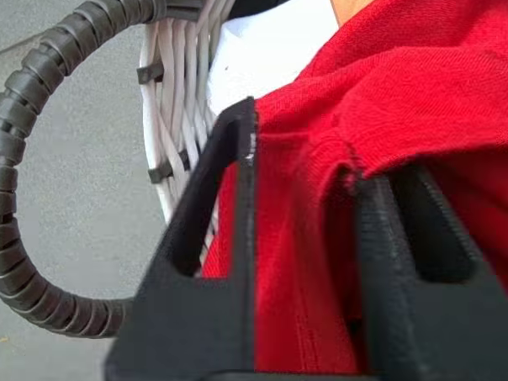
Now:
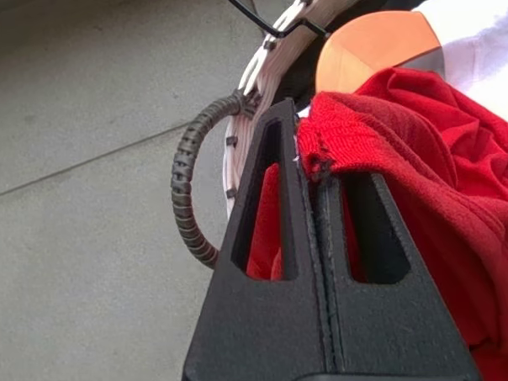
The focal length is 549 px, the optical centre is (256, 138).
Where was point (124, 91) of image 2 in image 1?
out of view
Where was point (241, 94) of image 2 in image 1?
out of view
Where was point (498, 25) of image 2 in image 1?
out of view
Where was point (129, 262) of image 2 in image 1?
[123, 156]
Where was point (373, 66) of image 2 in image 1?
out of view
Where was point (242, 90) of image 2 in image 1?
out of view
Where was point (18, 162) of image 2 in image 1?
out of view
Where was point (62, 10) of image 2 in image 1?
out of view
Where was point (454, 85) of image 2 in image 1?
out of view
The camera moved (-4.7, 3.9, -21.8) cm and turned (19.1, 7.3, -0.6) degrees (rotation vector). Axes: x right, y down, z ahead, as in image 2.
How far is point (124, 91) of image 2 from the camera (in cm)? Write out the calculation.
Same point in image 1: out of view, so can't triangulate
Estimated depth ≈ 77.2 cm
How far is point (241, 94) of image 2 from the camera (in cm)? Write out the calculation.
Same point in image 1: out of view, so can't triangulate
Estimated depth ≈ 40.6 cm
